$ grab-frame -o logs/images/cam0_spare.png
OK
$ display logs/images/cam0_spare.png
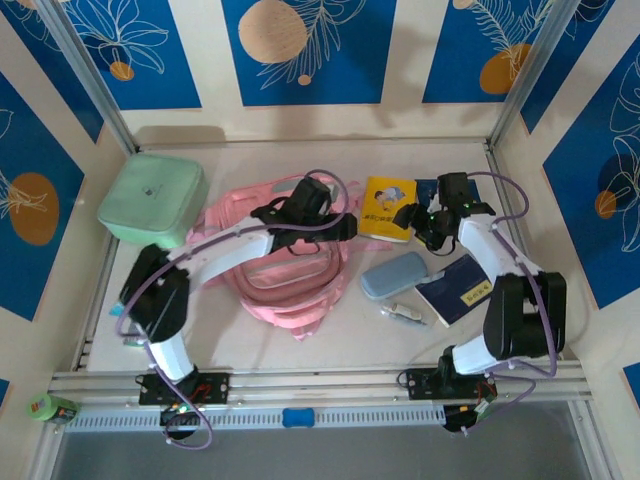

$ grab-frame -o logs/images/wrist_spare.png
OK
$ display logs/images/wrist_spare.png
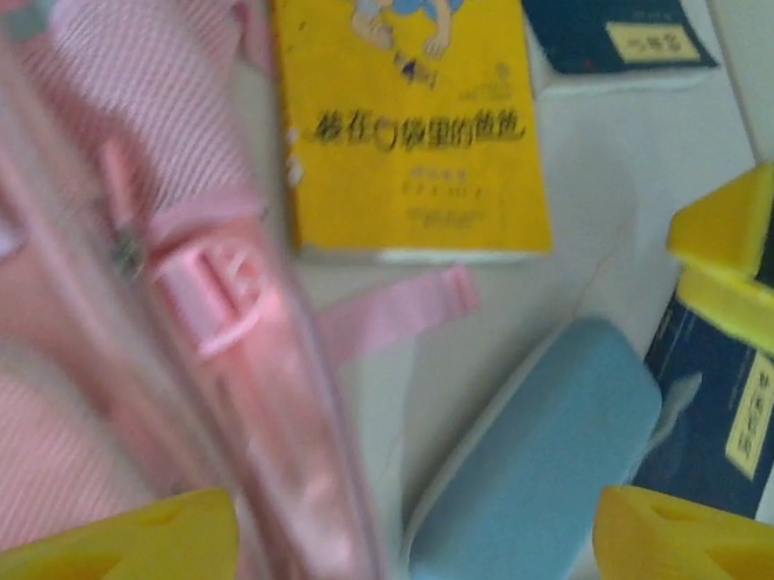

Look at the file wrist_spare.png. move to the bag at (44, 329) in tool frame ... Left: 10.2 centimeters, then up: 0.3 centimeters, then forward: 6.3 centimeters
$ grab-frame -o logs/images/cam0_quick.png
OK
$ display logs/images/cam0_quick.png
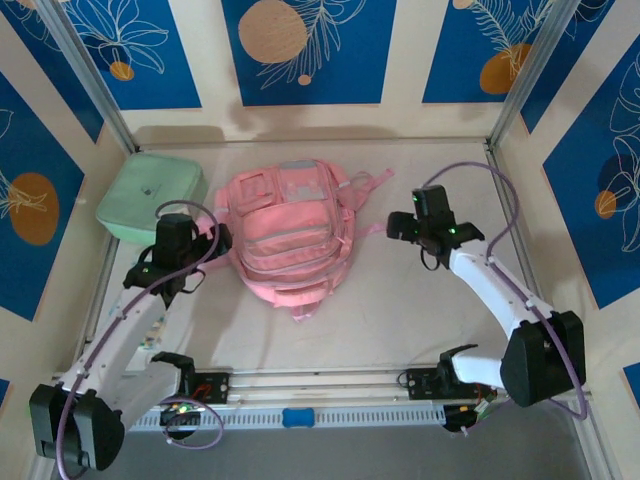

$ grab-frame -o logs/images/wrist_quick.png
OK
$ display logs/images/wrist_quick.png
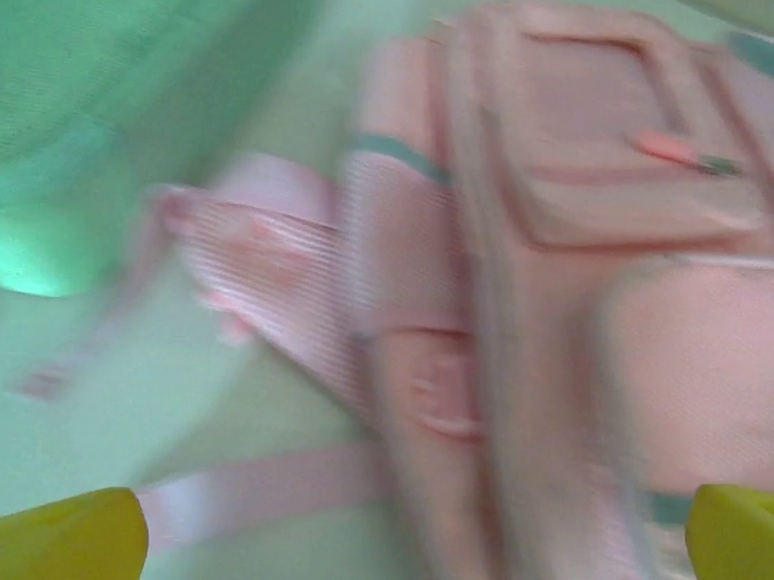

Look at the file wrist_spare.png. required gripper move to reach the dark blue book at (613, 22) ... Right: 14.0 centimeters, then up: 9.1 centimeters, then forward: 35.7 centimeters
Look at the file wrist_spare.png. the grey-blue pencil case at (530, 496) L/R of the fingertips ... Right
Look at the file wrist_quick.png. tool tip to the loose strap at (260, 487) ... 15.3 centimeters
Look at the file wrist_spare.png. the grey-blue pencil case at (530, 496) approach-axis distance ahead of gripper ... 11.7 centimeters
